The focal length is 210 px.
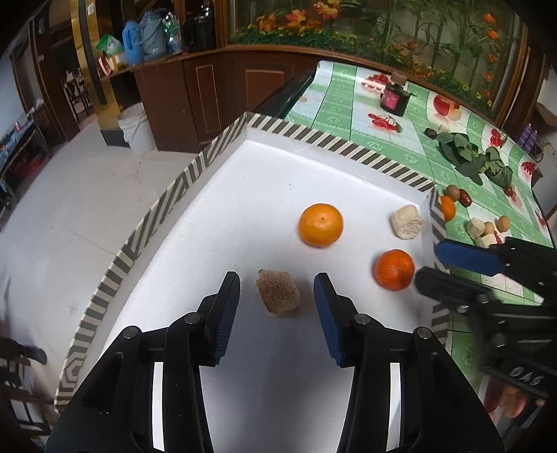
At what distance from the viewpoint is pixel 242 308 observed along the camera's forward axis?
0.140 meters

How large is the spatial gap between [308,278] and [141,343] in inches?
4.74

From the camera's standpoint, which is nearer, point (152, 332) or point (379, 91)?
point (152, 332)

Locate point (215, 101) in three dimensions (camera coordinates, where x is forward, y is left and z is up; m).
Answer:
(1.170, 0.388, 0.813)

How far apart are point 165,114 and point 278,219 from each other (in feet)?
4.750

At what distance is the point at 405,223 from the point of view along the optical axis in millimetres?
171

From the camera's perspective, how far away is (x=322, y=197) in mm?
200

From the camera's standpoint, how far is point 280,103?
31.6 centimetres

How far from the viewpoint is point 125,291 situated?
12.4cm

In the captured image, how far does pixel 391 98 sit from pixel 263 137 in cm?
31.6

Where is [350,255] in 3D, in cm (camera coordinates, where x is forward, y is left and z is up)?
(16.8, -6.1, -2.3)

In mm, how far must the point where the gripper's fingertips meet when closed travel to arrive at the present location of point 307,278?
34

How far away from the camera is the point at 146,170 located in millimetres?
1309

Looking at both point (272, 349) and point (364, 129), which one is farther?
point (364, 129)

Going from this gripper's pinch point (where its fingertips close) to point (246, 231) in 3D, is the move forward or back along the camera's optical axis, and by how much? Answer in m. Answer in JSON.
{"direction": "forward", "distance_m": 0.042}

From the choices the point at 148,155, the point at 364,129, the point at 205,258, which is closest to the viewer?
the point at 205,258

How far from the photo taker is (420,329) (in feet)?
0.216

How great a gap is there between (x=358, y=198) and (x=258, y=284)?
0.134m

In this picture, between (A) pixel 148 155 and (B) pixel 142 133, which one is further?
(A) pixel 148 155

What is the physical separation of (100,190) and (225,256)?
5.609 feet

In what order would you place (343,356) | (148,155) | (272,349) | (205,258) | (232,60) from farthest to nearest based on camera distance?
(148,155)
(232,60)
(205,258)
(272,349)
(343,356)

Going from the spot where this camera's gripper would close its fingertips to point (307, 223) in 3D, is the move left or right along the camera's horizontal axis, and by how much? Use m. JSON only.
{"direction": "right", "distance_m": 0.023}

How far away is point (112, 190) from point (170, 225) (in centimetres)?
154.4

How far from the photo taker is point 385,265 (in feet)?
0.470

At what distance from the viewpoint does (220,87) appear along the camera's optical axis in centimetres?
110.3

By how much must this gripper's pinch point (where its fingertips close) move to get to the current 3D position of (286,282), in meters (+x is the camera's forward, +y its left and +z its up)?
(0.004, -0.007, 0.000)

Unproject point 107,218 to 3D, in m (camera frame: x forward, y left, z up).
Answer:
(1.074, 1.095, 0.060)
